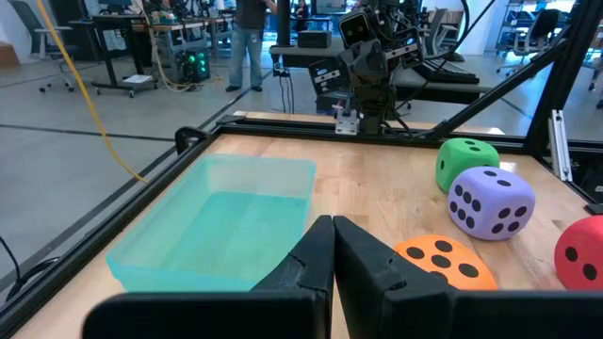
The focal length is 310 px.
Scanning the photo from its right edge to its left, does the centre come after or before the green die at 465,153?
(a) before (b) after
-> b
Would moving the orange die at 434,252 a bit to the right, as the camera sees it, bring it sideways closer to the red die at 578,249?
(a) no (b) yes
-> b
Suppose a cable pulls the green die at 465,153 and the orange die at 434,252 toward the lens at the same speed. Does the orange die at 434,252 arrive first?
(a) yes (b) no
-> a
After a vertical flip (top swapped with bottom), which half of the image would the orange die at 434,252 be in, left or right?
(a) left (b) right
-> b
